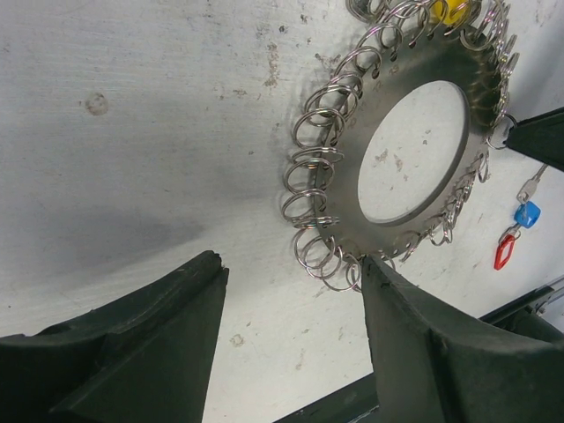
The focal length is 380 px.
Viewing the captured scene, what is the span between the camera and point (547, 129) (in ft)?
0.702

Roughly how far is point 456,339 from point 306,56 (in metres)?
0.119

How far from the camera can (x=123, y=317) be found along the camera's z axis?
0.273 ft

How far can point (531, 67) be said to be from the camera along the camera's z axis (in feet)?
0.762

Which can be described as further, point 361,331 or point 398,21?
point 361,331

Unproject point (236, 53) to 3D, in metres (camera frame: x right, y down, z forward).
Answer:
(-0.015, -0.055, 0.133)

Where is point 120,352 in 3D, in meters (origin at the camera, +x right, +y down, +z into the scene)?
(-0.029, 0.025, 0.069)

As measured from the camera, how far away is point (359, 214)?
0.696ft

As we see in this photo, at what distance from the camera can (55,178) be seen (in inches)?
4.88

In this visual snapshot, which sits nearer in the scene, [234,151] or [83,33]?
[83,33]

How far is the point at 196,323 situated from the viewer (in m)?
0.112

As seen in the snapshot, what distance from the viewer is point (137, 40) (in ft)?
0.382

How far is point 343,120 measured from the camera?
173 millimetres

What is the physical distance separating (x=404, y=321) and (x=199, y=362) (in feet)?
0.220

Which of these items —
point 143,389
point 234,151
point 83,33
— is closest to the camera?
point 143,389

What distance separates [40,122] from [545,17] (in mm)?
260

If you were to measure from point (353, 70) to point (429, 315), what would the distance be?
116 mm

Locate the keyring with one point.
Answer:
(343, 166)
